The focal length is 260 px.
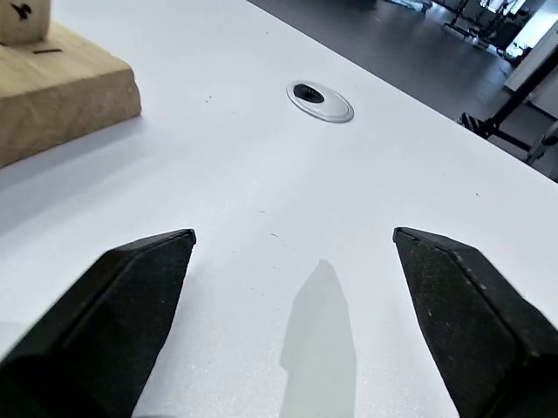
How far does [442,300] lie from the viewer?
6.9cm

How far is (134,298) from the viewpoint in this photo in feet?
0.21

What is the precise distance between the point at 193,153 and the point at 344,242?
0.09 meters

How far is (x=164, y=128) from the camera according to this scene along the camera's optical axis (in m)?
0.15

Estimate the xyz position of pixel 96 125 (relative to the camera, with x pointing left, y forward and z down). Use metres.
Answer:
(0.094, 0.129, -0.047)

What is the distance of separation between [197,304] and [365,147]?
0.524 feet

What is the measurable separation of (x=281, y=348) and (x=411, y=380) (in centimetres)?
5.1

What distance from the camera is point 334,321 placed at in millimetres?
106

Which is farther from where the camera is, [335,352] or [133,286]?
[335,352]

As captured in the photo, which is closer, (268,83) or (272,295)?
(272,295)

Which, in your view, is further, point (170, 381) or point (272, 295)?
point (272, 295)

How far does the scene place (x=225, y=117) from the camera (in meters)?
0.17

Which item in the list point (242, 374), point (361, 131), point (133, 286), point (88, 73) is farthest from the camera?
point (361, 131)

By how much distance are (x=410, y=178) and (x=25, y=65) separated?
0.701 feet

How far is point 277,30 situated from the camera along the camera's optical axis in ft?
0.97

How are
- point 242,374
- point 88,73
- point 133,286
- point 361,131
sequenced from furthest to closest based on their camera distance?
point 361,131 > point 88,73 > point 242,374 > point 133,286

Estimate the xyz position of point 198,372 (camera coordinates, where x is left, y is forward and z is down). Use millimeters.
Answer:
(28, 82, 46)

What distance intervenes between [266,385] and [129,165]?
0.11m

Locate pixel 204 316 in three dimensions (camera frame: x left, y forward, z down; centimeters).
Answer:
(3.0, 9.3, 3.3)

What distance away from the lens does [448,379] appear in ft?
0.22

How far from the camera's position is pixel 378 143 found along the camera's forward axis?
20.6 cm

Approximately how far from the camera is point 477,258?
0.07m
